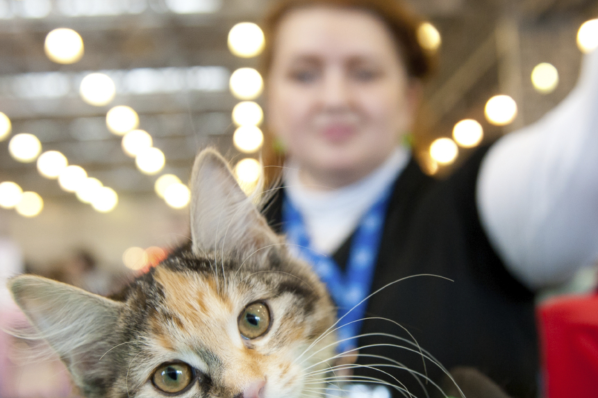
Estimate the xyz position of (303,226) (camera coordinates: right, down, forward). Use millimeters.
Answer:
(13, 66, 1407)

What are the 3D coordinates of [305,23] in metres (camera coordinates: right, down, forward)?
(0.02, -0.39, 1.42)

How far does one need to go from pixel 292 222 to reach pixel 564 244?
59 centimetres

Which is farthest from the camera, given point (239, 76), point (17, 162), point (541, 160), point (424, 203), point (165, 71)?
point (17, 162)

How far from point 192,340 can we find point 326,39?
0.86 m

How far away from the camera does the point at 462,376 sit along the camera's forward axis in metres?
0.73

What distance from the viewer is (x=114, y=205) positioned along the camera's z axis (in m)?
17.9

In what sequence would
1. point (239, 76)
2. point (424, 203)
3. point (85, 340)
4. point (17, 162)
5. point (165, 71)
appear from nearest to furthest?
1. point (85, 340)
2. point (424, 203)
3. point (239, 76)
4. point (165, 71)
5. point (17, 162)

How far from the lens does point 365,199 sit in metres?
1.40

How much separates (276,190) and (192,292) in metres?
0.26

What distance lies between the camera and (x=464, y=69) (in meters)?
10.5

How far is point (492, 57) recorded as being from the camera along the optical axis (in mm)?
9383

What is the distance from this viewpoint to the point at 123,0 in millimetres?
8277

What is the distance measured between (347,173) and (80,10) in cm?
753

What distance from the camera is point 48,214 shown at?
58.8 feet

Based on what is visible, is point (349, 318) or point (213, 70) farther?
point (213, 70)

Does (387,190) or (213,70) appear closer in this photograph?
(387,190)

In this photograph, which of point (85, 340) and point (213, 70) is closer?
point (85, 340)

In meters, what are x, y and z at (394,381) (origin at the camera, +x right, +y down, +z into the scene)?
(0.14, 0.27, 0.88)

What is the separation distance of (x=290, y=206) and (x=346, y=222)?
143mm

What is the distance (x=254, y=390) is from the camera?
2.17 ft

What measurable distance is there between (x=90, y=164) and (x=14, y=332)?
16.4 m

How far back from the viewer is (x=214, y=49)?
35.2 feet
